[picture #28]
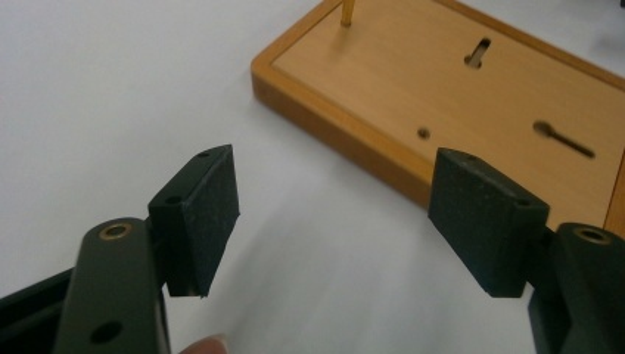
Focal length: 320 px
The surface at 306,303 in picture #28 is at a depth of 13 centimeters.
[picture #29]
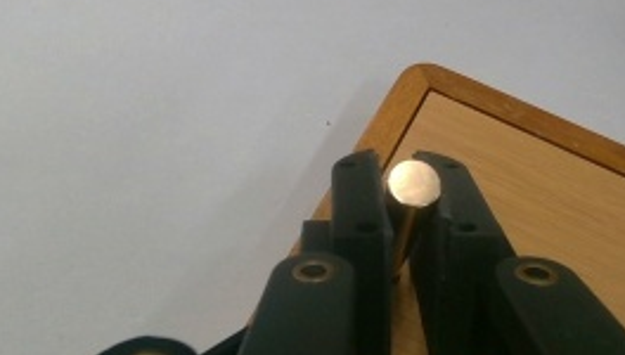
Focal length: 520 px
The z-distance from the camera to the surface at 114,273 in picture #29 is 13 centimeters.
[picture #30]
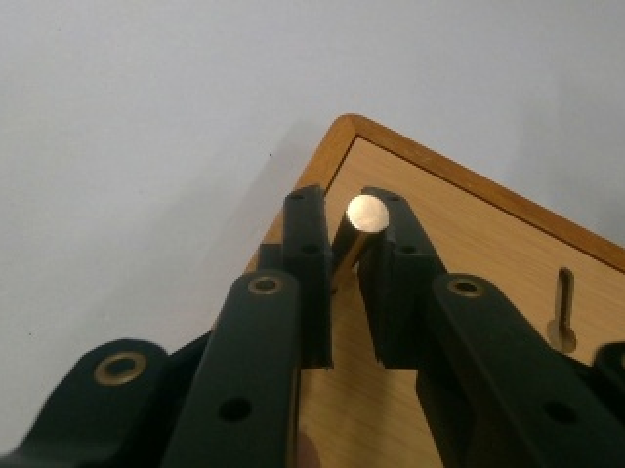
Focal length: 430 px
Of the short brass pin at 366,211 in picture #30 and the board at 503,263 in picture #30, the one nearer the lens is the short brass pin.
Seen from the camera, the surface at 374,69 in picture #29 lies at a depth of 17 centimeters.
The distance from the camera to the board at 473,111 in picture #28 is 15 centimeters.
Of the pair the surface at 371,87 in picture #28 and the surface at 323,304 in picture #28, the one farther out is the surface at 371,87 in picture #28.
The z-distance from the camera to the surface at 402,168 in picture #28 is 14 centimeters.
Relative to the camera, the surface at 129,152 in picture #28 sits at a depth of 15 centimeters.
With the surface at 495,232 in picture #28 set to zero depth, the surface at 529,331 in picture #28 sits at 5 centimeters.
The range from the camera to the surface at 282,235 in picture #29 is 14 centimeters.
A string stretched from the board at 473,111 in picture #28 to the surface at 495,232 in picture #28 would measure 9 centimeters.
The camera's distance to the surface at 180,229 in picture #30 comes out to 13 centimeters.
